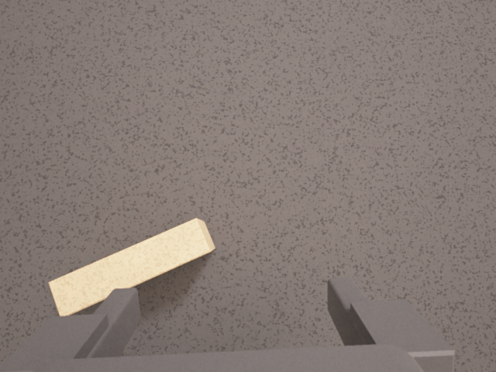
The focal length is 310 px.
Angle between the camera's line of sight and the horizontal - 81°
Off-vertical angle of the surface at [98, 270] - 90°
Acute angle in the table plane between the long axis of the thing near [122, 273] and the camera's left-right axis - 24°
